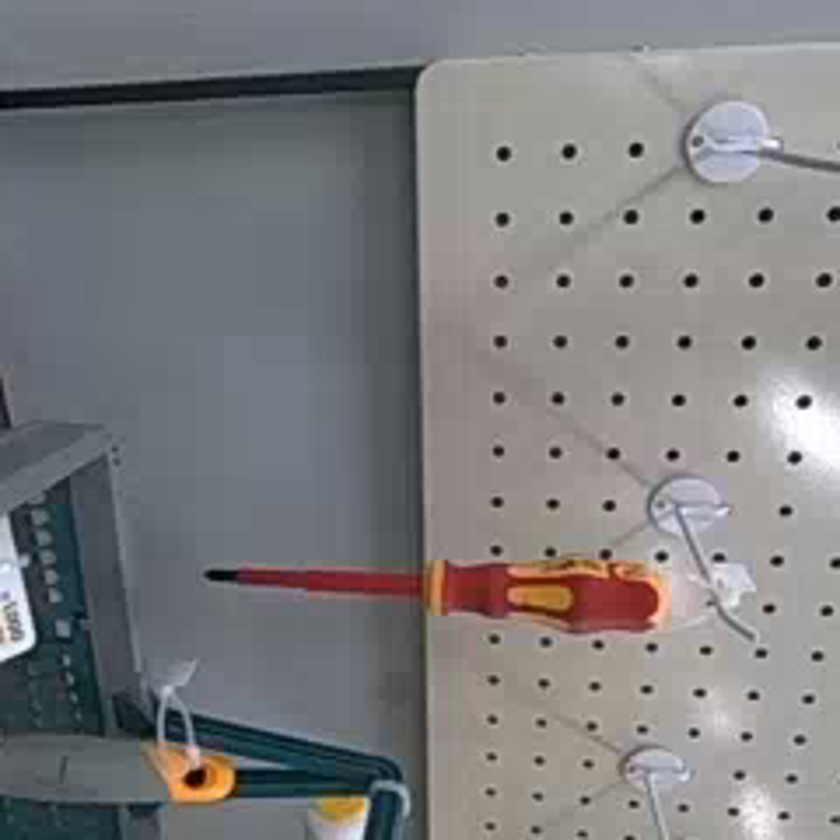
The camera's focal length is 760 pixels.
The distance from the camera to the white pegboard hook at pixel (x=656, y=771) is 44.8 centimetres.
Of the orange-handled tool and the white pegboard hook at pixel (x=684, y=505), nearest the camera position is the orange-handled tool.
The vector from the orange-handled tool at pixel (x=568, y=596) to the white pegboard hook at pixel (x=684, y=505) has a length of 11.0 centimetres.
